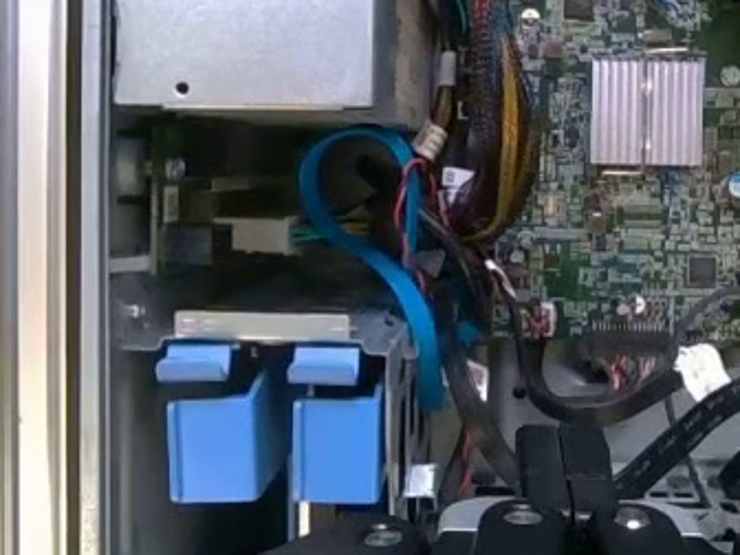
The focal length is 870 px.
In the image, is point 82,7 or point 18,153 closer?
point 82,7

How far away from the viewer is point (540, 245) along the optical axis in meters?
0.343

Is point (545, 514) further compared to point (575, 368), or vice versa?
point (575, 368)

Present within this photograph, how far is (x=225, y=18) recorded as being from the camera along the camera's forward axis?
0.206 metres

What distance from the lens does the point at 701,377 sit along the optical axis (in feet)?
0.788

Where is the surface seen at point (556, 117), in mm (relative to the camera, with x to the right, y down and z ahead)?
(73, -63, 334)

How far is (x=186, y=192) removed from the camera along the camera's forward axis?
24.9 centimetres

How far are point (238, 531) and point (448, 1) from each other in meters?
0.211

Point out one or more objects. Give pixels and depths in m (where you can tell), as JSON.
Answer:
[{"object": "grey cage", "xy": [223, 324], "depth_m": 0.225}, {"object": "black wire", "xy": [712, 404]}]

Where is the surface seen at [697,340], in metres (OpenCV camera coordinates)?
(0.130, 0.026, 0.338)

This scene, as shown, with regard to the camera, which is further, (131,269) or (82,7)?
(131,269)

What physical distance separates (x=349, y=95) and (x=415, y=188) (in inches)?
2.52

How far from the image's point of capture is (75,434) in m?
0.222

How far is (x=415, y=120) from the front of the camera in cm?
29.1

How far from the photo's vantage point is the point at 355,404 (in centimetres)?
22.2

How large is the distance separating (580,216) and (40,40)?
24.2cm

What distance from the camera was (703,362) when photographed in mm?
240

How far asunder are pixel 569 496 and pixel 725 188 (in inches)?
9.24
